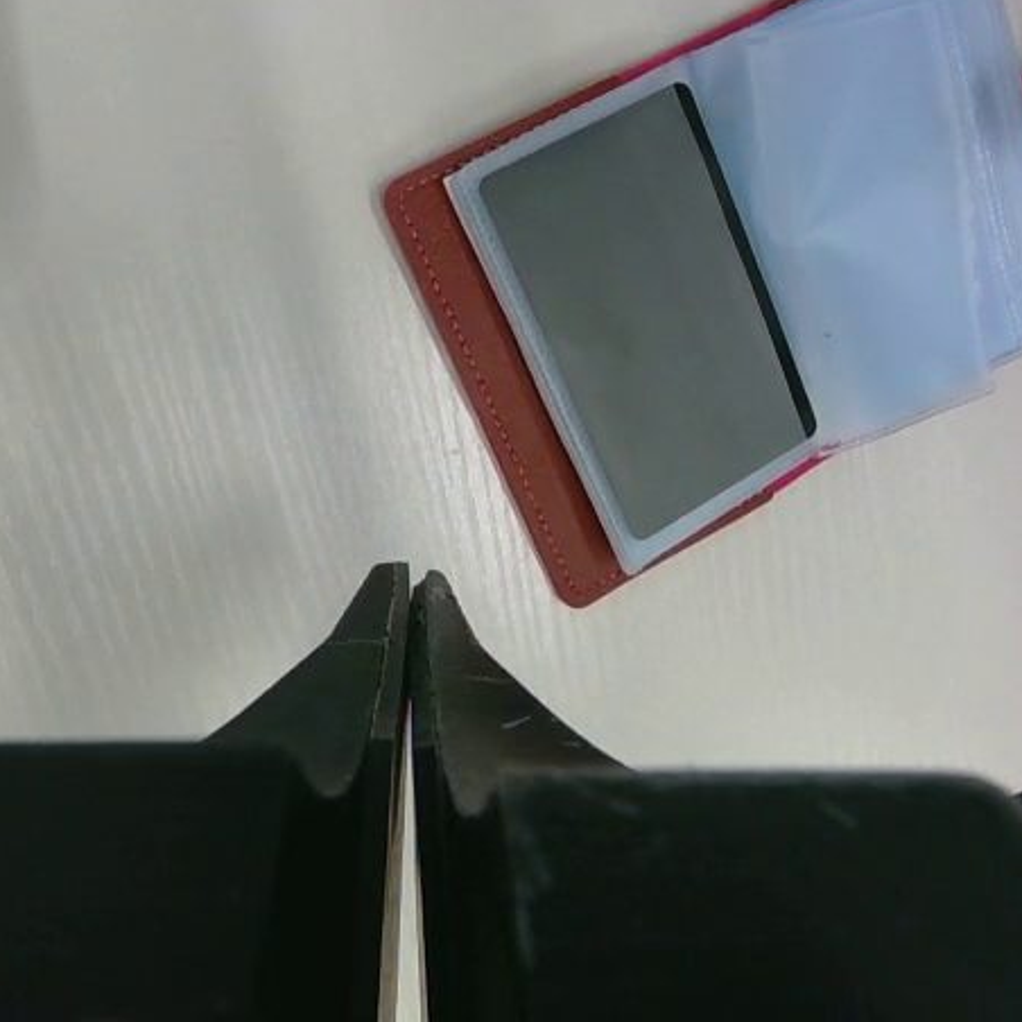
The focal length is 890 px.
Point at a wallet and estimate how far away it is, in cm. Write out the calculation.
Location: (754, 254)
Edges: (700, 36), (887, 433)
Span in pixels = √((887 - 700)² + (433 - 36)²) = 439 px
True span ≈ 10.1 cm
Distance = focal length · true span / span in pixels = 890 · 10.1 / 439 = 20.5 cm
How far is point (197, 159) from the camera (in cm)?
17.0
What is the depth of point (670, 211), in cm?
19.0
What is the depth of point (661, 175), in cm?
18.8
